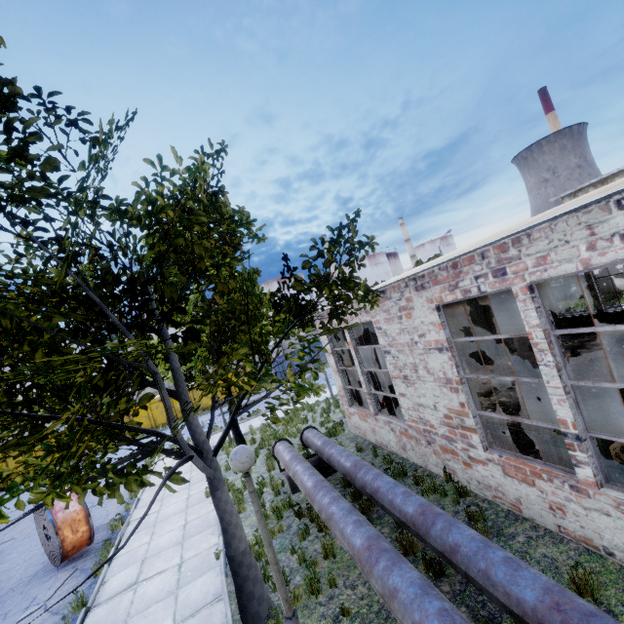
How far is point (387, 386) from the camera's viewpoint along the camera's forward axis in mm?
13398

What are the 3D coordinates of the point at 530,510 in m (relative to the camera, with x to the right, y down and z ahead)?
(4.00, 3.63, 5.70)

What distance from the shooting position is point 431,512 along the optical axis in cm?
489

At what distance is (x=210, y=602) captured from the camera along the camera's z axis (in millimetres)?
6199

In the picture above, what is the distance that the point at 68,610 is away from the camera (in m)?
7.13

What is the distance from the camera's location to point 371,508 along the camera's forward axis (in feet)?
24.7

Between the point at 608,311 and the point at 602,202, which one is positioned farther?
the point at 608,311

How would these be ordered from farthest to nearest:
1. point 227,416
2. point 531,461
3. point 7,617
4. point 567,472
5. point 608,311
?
point 227,416, point 608,311, point 7,617, point 531,461, point 567,472

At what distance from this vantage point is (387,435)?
393 inches

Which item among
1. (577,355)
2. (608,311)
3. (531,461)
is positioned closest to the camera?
(531,461)

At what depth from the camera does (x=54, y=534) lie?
9125 mm

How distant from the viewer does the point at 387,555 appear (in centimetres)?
435

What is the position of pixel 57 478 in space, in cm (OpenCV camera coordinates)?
(-248, 162, 304)

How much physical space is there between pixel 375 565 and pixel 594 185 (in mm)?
27623

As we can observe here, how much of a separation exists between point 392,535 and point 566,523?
308cm

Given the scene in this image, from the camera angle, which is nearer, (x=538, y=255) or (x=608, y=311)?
(x=538, y=255)

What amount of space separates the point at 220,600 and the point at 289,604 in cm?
356

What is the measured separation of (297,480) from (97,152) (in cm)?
763

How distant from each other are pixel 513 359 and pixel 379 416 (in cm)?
899

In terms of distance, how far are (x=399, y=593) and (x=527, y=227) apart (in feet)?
16.1

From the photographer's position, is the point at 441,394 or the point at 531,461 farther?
the point at 441,394

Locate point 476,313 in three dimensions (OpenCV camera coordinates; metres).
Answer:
(8.41, 0.07, 15.97)

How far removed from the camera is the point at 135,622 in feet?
20.9
